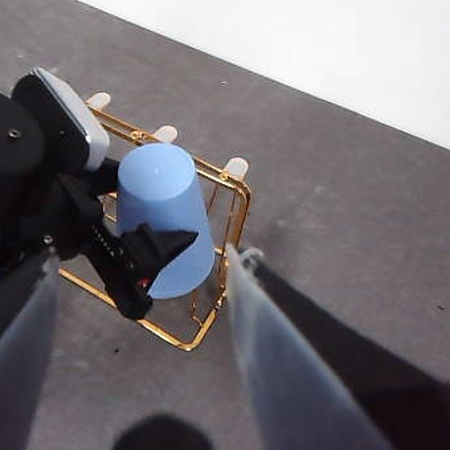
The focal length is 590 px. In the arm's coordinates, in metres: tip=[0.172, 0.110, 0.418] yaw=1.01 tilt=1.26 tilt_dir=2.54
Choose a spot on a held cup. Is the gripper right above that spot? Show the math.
Held cup: at (166, 211)
Where the gripper would land: below the image
Offset right in the image: about 0.025 m
Offset up in the image: about 0.150 m
Image right, in the arm's axes = (cos(yaw), sin(yaw)) = (cos(1.01), sin(1.01)) = (0.532, 0.847)
Image up, in the arm's axes = (-sin(yaw), cos(yaw)) = (-0.847, 0.532)
Move = offset right * image right + offset up * image up = 0.025 * (0.532, 0.847) + 0.150 * (-0.847, 0.532) = (-0.114, 0.101) m
Goal = tip + move = (0.172, 0.110) + (-0.114, 0.101) = (0.058, 0.211) m
Length of the move = sqrt((-0.114)^2 + 0.101^2) = 0.152 m
Lined up (within 0.02 m)? 0.152 >= 0.02, so no
